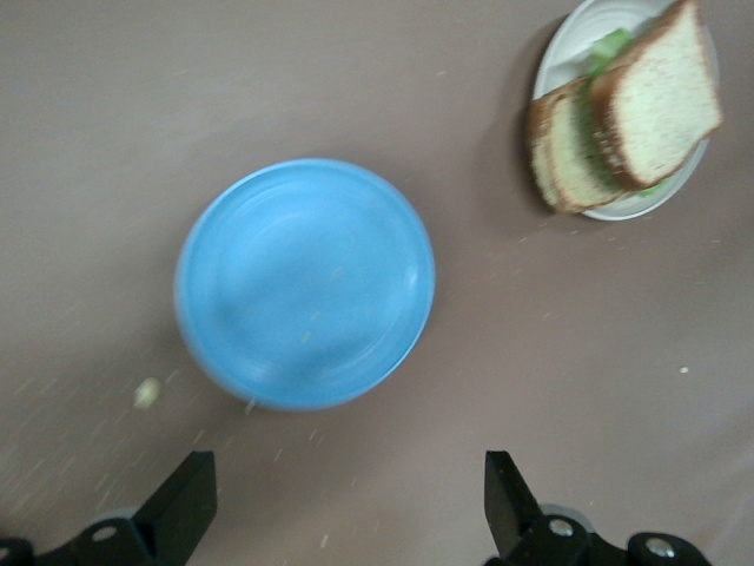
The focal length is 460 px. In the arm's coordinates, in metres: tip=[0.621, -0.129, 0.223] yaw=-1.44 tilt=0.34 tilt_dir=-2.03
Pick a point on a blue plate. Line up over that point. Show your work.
Blue plate: at (304, 283)
Where the gripper would land: (289, 294)
Offset right in the picture ≈ 0.013 m
Offset up in the picture ≈ 0.007 m
Picture right, in the arm's axes = (cos(yaw), sin(yaw)) = (cos(-1.44), sin(-1.44)) = (0.130, -0.991)
Picture up, in the arm's axes = (-sin(yaw), cos(yaw)) = (0.991, 0.130)
Move = offset right × picture right + offset up × picture up = 0.013 × (0.130, -0.991) + 0.007 × (0.991, 0.130) = (0.009, -0.012) m
Goal = tip + move = (0.621, -0.129) + (0.009, -0.012) = (0.630, -0.141) m
Length of the move = √(0.009² + (-0.012)²) = 0.015 m
Already lined up (within 0.02 m)? 0.015 < 0.02, so yes
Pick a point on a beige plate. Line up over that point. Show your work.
Beige plate: at (641, 212)
Where the gripper would land: (289, 294)
Offset right in the picture ≈ 0.338 m
Offset up in the picture ≈ 0.048 m
Picture right, in the arm's axes = (cos(yaw), sin(yaw)) = (cos(-1.44), sin(-1.44)) = (0.130, -0.991)
Picture up, in the arm's axes = (-sin(yaw), cos(yaw)) = (0.991, 0.130)
Move = offset right × picture right + offset up × picture up = 0.338 × (0.130, -0.991) + 0.048 × (0.991, 0.130) = (0.092, -0.329) m
Goal = tip + move = (0.621, -0.129) + (0.092, -0.329) = (0.713, -0.458) m
Length of the move = √(0.092² + (-0.329)²) = 0.342 m
Already lined up (within 0.02 m)? 0.342 ≥ 0.02, so no
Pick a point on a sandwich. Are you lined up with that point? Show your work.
Sandwich: at (623, 112)
Where the gripper would land: (289, 294)
Offset right in the picture ≈ 0.254 m
Offset up in the picture ≈ 0.134 m
Picture right, in the arm's axes = (cos(yaw), sin(yaw)) = (cos(-1.44), sin(-1.44)) = (0.130, -0.991)
Picture up, in the arm's axes = (-sin(yaw), cos(yaw)) = (0.991, 0.130)
Move = offset right × picture right + offset up × picture up = 0.254 × (0.130, -0.991) + 0.134 × (0.991, 0.130) = (0.166, -0.234) m
Goal = tip + move = (0.621, -0.129) + (0.166, -0.234) = (0.787, -0.363) m
Length of the move = √(0.166² + (-0.234)²) = 0.287 m
Lined up (within 0.02 m)? 0.287 ≥ 0.02, so no
